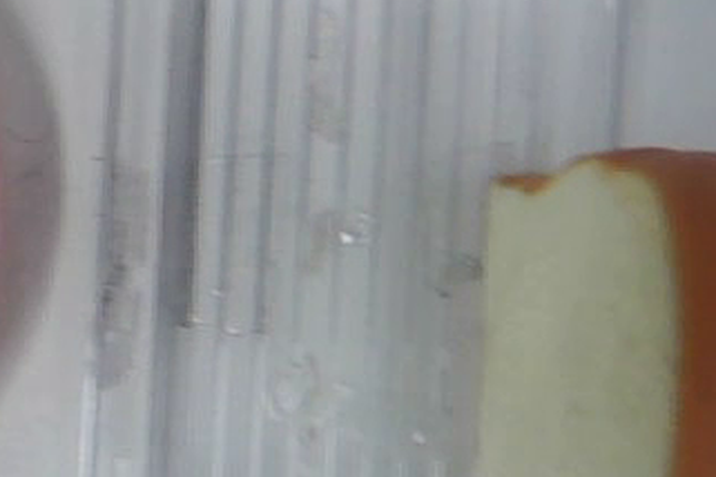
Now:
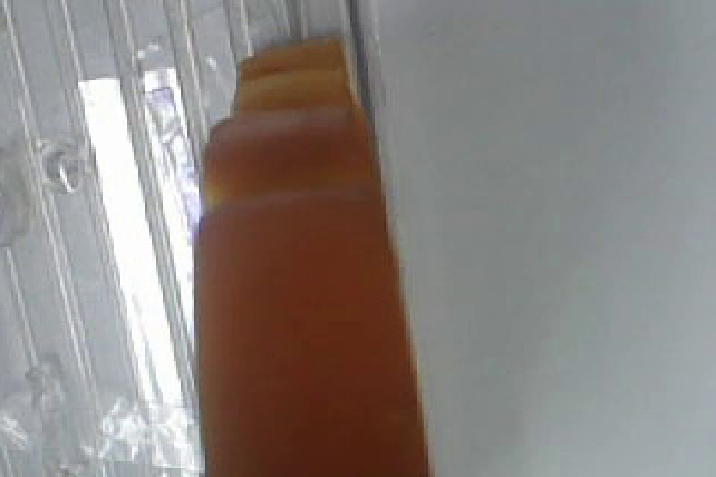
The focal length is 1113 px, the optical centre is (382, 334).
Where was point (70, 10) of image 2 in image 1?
[385, 138]
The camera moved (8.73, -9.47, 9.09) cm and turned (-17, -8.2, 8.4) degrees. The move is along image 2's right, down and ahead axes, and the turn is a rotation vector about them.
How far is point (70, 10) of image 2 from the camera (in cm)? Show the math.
Same point in image 1: (385, 138)
Lens distortion: small
With the camera's turn undone = (385, 138) rotated by (17, 8.2, -8.4) degrees = (496, -246)
Disparity in x = 496 − 70 = 426 px
Pixels from centre = 496 − 382 = 114 px
Depth = (focal length × move right − pixels from centre × move ahead) / disparity = (1113 × 8.73 − 114 × 9.09) / 426 = (9716.49 − 1036.26) / 426 = 8680.23 / 426 = 20.4 cm
